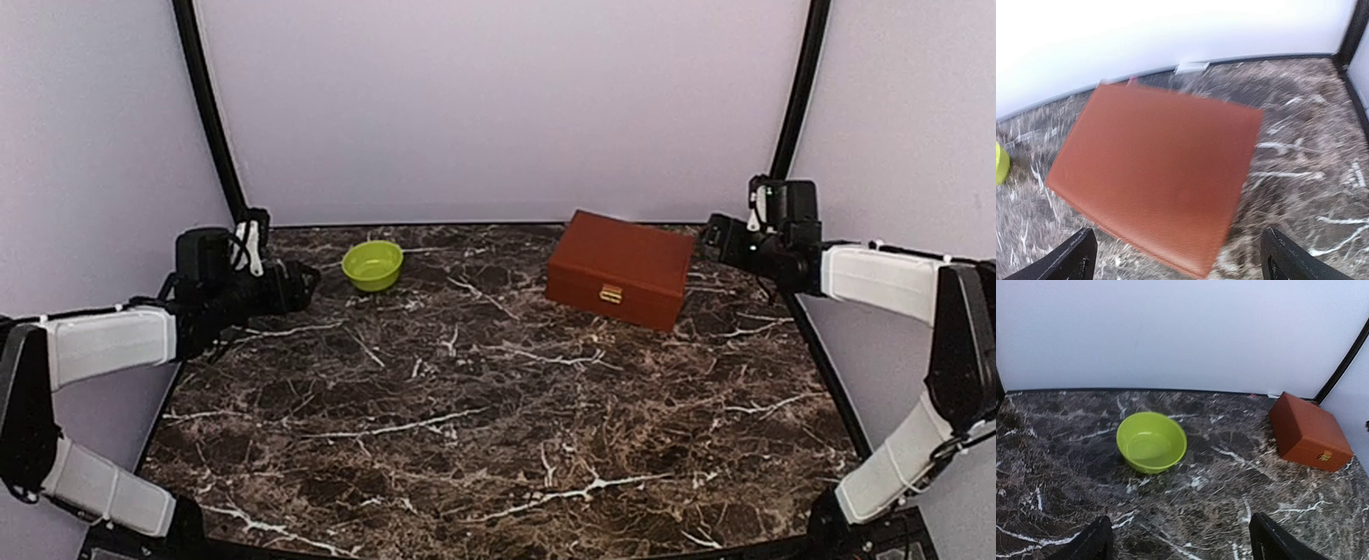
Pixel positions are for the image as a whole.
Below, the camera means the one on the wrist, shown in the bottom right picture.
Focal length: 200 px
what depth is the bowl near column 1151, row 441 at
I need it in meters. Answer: 0.362
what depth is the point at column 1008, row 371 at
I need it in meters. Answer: 0.339
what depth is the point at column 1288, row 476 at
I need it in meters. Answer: 0.403
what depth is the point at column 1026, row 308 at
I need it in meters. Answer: 0.263
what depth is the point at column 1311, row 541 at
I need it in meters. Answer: 0.295
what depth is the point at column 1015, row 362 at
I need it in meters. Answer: 0.332
